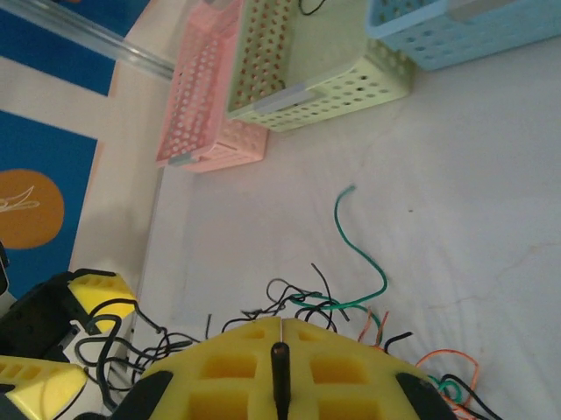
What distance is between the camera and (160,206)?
74.9 centimetres

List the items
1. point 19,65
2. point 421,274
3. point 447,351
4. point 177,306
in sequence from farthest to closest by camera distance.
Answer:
point 19,65 > point 177,306 > point 421,274 > point 447,351

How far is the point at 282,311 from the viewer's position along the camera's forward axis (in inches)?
15.26

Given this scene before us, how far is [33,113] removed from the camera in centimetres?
71.7

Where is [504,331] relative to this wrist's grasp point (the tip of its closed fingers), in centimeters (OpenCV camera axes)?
(14.7, 4.6, 13.0)

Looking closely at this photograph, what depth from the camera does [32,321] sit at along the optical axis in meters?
0.280

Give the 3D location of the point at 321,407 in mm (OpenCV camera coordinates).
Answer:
(7, 33, 57)

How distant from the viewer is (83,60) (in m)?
0.786

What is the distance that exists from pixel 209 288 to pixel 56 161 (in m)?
0.487

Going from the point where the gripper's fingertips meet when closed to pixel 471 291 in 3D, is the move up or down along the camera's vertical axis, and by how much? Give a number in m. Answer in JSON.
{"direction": "down", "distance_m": 0.025}

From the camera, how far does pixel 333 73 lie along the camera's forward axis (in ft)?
0.922

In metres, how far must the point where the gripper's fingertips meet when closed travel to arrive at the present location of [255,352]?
0.024

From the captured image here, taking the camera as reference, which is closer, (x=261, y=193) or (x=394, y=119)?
(x=394, y=119)

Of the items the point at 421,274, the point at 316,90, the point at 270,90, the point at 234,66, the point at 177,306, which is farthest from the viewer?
the point at 177,306

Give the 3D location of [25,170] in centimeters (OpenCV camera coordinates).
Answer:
(-51.9, -8.2, 70.0)

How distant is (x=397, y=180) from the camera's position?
0.310 metres

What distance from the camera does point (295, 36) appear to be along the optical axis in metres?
0.478

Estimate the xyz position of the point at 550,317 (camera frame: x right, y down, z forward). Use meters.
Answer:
(0.165, 0.065, 0.208)

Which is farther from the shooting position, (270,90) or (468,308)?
(270,90)

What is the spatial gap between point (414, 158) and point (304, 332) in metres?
0.259

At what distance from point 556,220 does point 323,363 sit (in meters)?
0.221

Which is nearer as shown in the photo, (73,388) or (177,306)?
(73,388)

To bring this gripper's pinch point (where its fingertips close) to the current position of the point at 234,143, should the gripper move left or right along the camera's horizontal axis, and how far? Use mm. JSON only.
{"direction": "left", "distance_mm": 58}

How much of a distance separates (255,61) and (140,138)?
0.518 meters

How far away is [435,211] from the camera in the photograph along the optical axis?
0.908 feet

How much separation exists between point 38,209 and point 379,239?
713 millimetres

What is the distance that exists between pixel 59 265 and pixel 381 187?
0.707 meters
